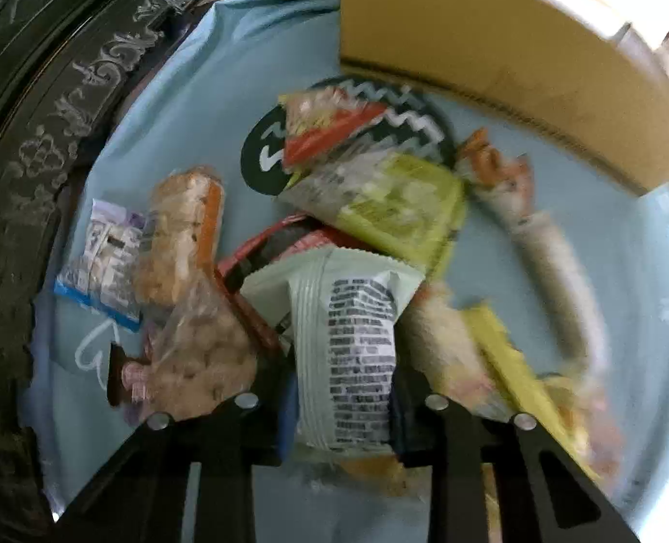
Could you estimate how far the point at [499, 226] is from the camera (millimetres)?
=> Somewhere near 168mm.
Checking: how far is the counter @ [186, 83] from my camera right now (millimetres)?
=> I'd say 195mm.
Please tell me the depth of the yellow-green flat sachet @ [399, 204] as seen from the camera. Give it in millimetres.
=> The yellow-green flat sachet @ [399, 204] sits about 138mm away.
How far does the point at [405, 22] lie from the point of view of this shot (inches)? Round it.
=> It's 5in away.
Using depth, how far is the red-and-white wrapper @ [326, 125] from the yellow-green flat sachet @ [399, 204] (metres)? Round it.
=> 0.07m or so.
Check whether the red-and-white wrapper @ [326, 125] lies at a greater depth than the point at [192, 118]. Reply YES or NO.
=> NO
